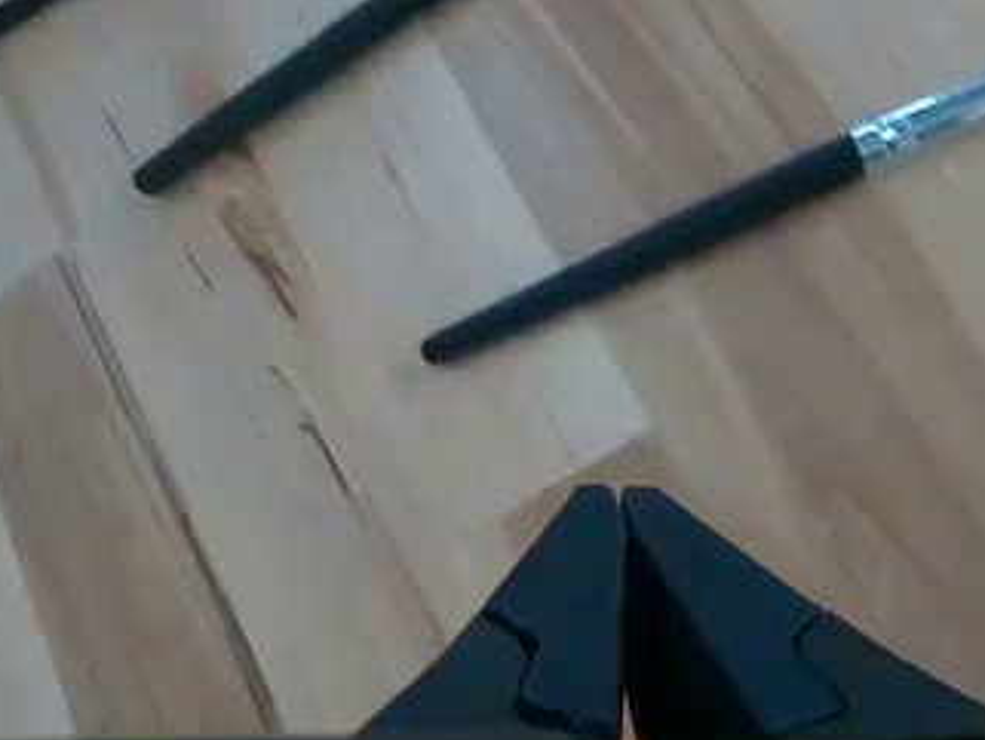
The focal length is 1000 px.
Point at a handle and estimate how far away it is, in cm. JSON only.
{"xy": [830, 167], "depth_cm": 16.4}
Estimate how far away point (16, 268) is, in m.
0.219
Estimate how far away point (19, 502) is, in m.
0.208
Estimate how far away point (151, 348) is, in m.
0.204
